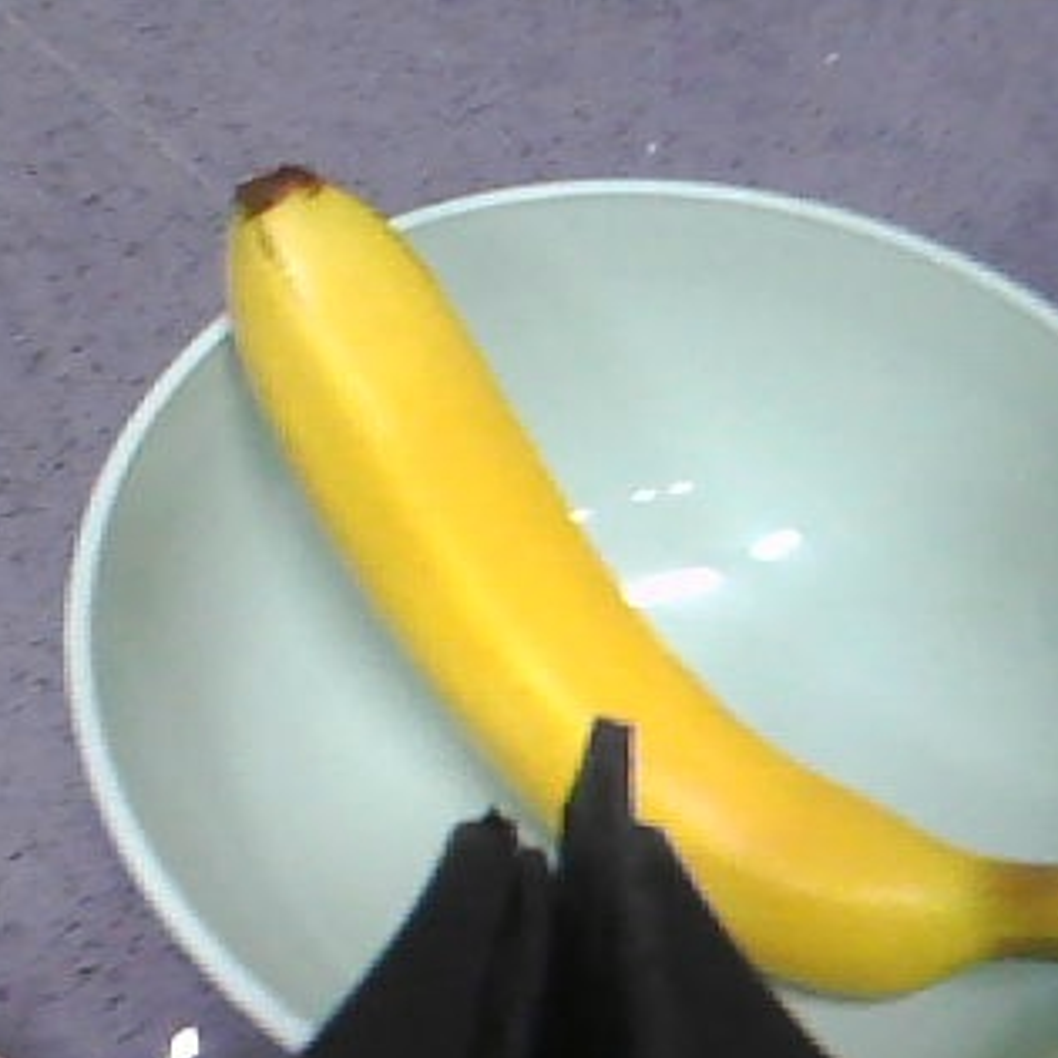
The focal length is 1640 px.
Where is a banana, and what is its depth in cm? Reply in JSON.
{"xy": [838, 895], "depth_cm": 28.3}
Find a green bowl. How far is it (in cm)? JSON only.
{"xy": [928, 532], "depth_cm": 33.8}
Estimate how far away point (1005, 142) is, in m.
0.49
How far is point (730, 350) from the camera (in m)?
0.34
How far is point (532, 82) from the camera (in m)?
0.50
